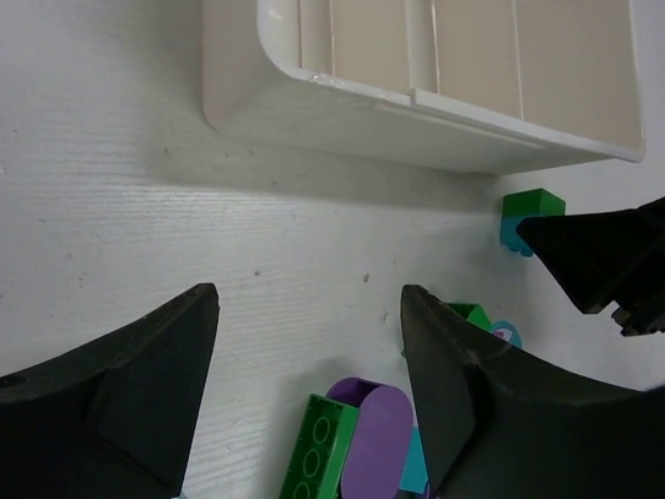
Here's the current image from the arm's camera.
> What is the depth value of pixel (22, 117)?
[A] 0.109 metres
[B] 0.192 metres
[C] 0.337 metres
[B]
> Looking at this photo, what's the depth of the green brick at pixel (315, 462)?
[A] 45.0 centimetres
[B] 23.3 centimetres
[B]
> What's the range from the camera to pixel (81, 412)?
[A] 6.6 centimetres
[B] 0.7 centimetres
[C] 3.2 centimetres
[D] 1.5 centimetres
[A]
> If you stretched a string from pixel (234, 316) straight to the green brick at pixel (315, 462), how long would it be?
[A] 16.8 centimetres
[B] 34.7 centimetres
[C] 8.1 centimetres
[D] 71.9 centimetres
[C]
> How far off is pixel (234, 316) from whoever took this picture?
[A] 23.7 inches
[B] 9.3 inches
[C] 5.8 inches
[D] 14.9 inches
[B]
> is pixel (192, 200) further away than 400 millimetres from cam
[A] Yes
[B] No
[B]
